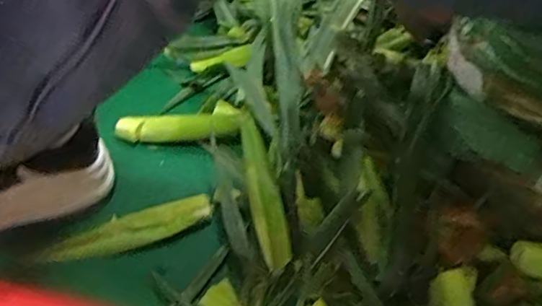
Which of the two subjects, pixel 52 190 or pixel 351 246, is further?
pixel 52 190

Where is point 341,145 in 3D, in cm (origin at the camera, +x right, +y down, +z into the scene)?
(7.3, -0.8, 50.9)

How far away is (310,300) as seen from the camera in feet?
1.435

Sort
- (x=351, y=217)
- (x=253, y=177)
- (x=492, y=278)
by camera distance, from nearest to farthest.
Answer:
1. (x=492, y=278)
2. (x=351, y=217)
3. (x=253, y=177)

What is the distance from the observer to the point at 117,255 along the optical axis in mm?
505

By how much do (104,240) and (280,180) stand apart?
0.626ft

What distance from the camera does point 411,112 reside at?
46.3cm

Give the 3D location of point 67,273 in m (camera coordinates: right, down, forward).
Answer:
(-0.199, 0.117, 0.483)

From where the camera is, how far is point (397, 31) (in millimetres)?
635

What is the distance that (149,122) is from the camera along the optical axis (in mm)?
596

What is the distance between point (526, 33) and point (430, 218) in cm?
16.7

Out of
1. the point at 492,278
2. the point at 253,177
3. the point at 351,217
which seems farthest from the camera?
the point at 253,177

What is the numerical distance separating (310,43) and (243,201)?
0.691 ft

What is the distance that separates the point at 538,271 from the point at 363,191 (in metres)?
0.162

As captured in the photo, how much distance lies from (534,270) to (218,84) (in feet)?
1.452

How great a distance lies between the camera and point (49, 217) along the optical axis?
51.0 cm

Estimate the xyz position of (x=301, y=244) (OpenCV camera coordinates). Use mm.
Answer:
(29, 87, 470)

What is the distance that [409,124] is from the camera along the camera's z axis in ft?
1.499

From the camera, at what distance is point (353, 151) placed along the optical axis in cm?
49.0

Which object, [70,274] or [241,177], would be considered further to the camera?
[241,177]

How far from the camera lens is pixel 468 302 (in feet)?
1.293

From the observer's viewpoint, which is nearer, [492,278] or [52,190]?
[492,278]
